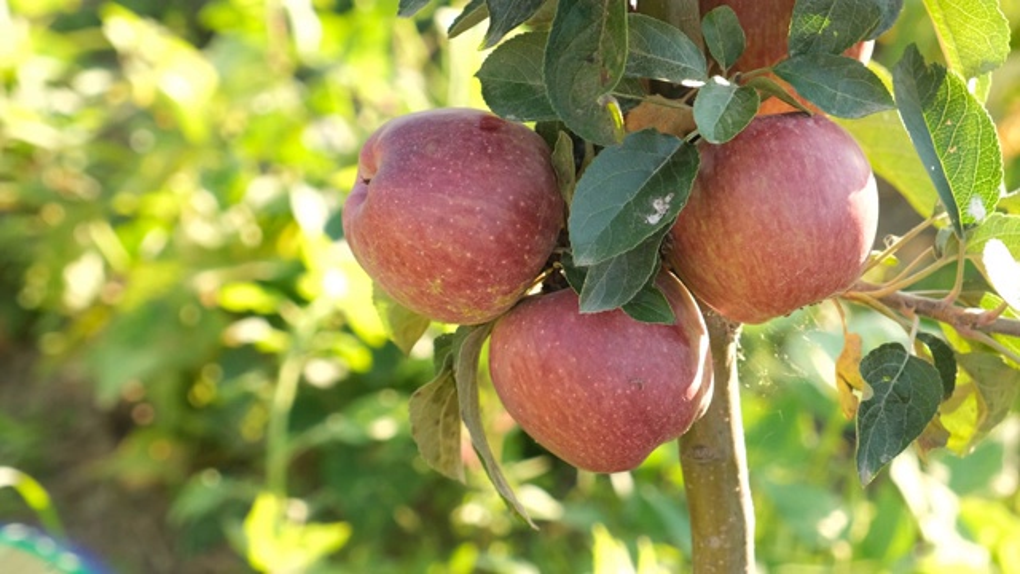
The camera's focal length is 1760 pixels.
the red apple @ [455, 212] aperture needed = 0.075 m
the apple cluster measured length = 0.175 m
the sunlit leaf @ [474, 410] long side = 0.077 m
